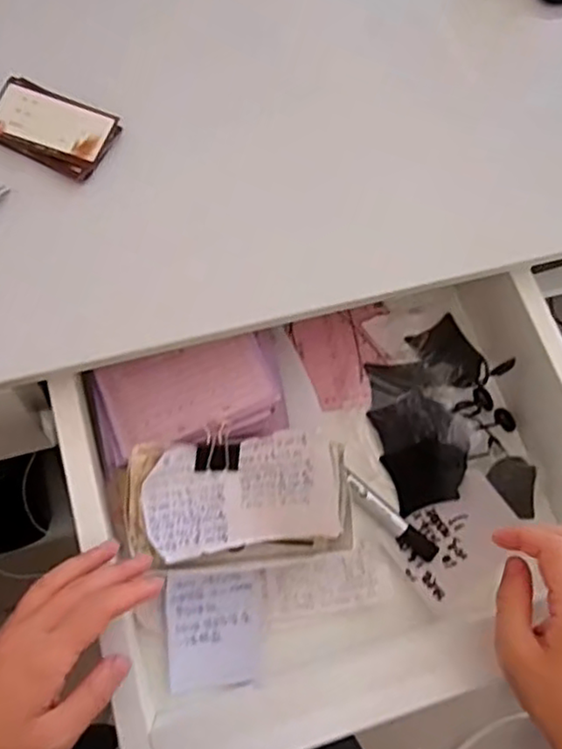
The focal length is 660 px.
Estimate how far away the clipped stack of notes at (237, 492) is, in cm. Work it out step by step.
Endpoints: (123, 515), (348, 492)
True size ≈ 16.7 cm
Size in the image = sqrt((348 - 123)^2 + (515 - 492)^2) = 226 px
Distance = focal length * true size / size in the image = 660 * 16.7 / 226 = 48.8 cm
